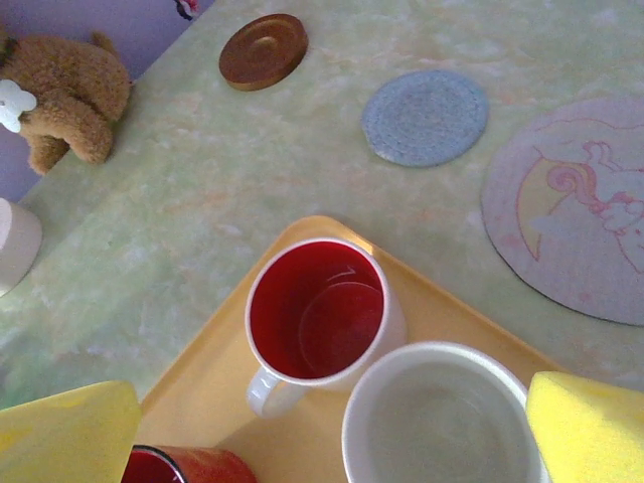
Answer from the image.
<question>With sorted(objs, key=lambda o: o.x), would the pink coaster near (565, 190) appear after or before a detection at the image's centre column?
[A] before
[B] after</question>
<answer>B</answer>
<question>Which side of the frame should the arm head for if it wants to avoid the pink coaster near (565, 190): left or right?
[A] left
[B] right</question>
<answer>A</answer>
